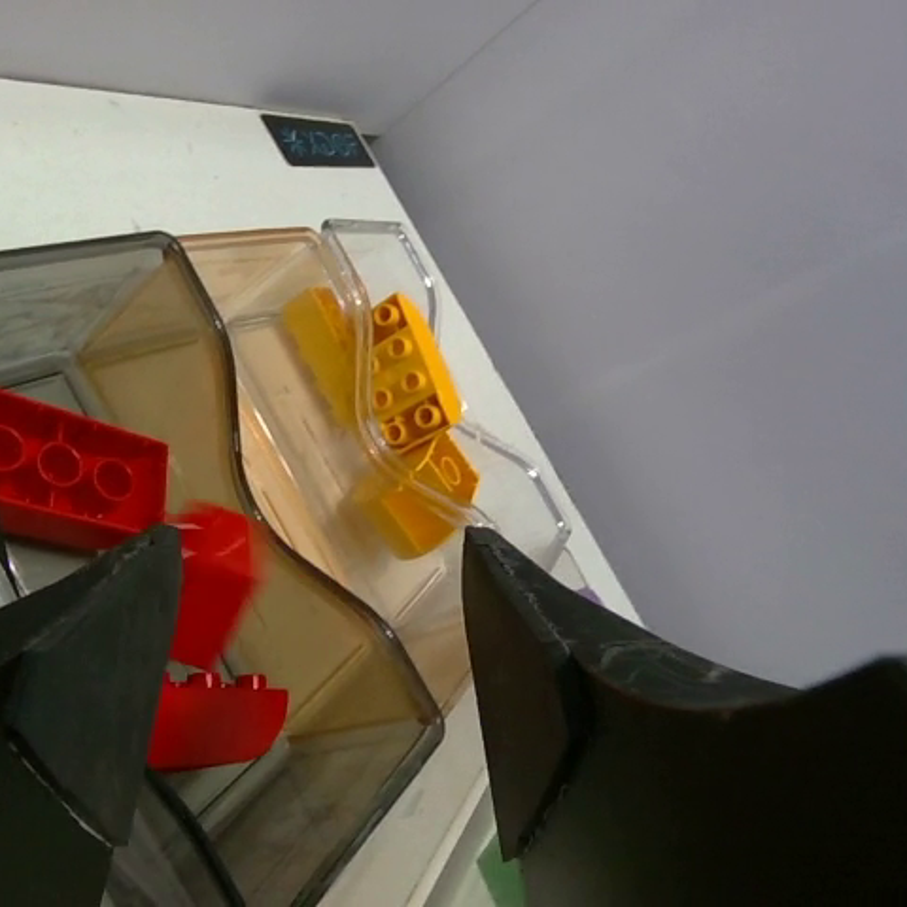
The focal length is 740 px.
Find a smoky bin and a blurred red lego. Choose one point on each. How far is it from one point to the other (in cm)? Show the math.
Smoky bin: at (38, 265), depth ≈ 17.5 cm
Blurred red lego: at (208, 579), depth ≈ 19.0 cm
Offset in the image plane ≈ 8.5 cm
Depth offset = 19.0 - 17.5 = 1.5 cm
Total distance = sqrt(offset in the image plane^2 + depth offset^2) = sqrt(8.5^2 + 1.5^2) = 8.6 cm
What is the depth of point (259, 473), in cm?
29.5
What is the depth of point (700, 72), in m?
0.452
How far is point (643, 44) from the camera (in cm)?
46.1
